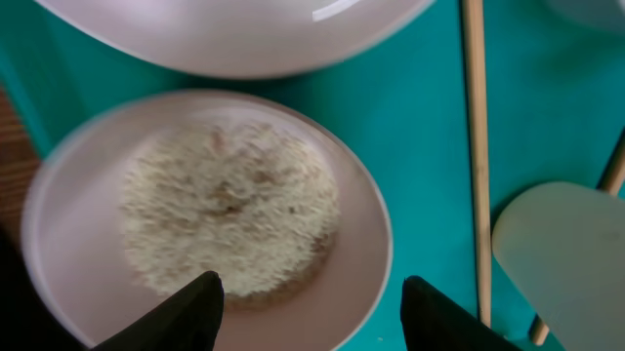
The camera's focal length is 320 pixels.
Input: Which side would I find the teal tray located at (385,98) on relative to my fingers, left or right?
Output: right
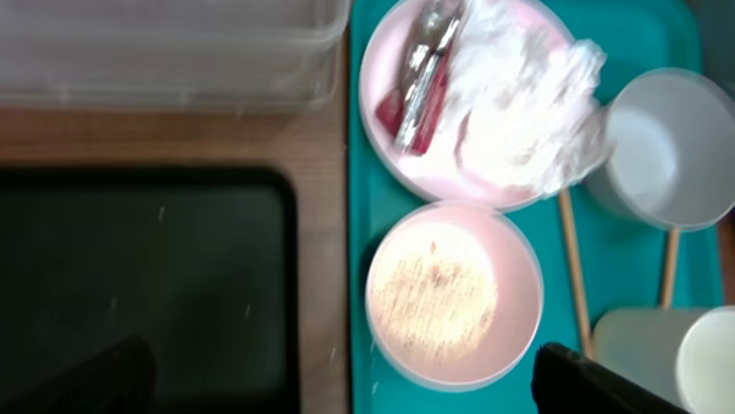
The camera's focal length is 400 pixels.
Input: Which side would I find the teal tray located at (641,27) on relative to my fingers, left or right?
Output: right
